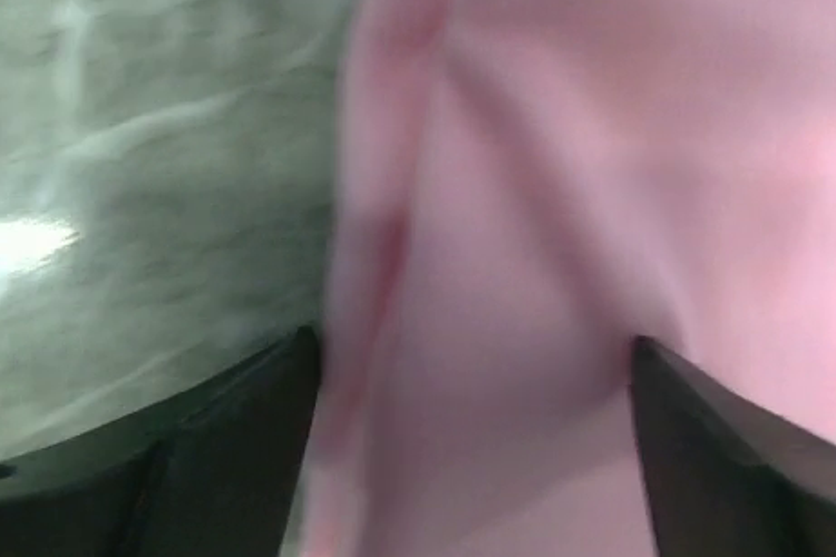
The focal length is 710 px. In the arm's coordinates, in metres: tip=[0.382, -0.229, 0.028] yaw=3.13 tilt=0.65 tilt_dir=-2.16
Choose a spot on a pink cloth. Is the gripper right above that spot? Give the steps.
Pink cloth: pixel (708, 93)
Where the gripper would land: (469, 350)
Gap right in the picture ~ 0.043 m
Gap up in the picture ~ 0.053 m
Picture right, in the arm's axes = (cos(yaw), sin(yaw)) = (cos(3.13), sin(3.13)) = (-1.000, 0.012)
Picture up, in the arm's axes = (-sin(yaw), cos(yaw)) = (-0.012, -1.000)
Move = gap right * picture right + gap up * picture up = 0.043 * (-1.000, 0.012) + 0.053 * (-0.012, -1.000) = (-0.044, -0.052) m
New position = tip + move = (0.382, -0.229) + (-0.044, -0.052) = (0.338, -0.281) m
Distance to move = sqrt((-0.044)**2 + (-0.052)**2) = 0.068 m
Lined up (within 0.02 m)? 0.068 >= 0.02, so no
